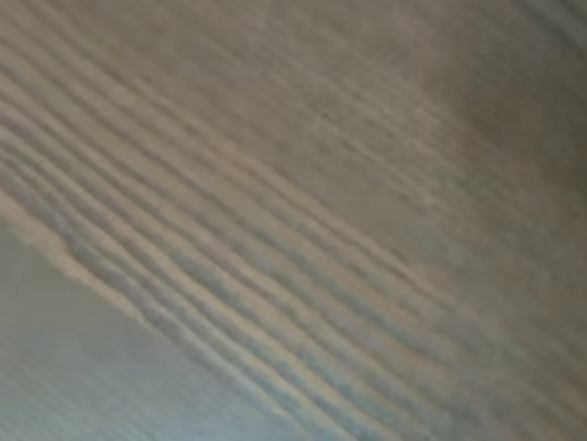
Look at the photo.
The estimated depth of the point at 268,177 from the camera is 36.5 cm.
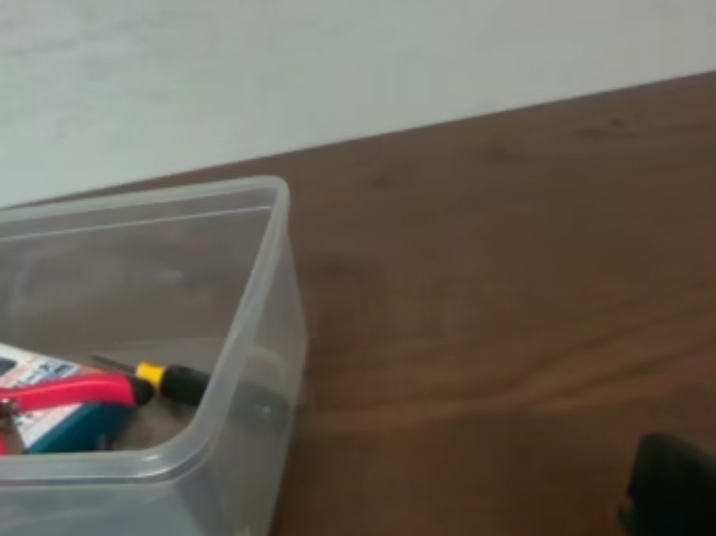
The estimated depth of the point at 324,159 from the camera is 59.3 cm.
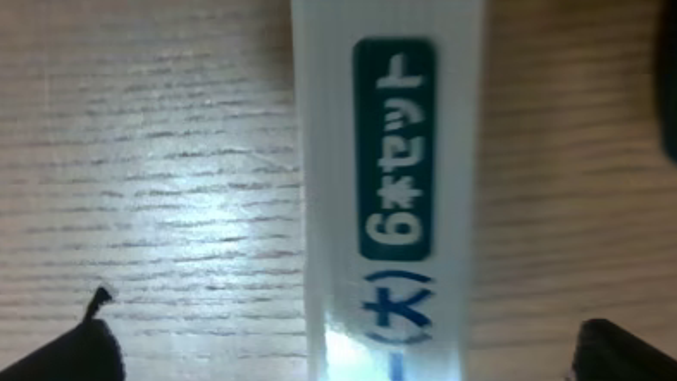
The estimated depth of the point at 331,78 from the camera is 6.3 cm.
